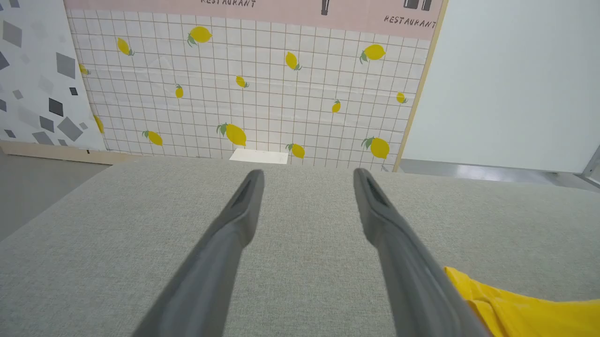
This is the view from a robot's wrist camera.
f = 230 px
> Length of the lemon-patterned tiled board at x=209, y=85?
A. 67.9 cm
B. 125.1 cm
B
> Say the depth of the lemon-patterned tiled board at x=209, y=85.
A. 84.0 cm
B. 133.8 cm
A
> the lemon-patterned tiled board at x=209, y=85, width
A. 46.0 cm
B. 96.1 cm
A
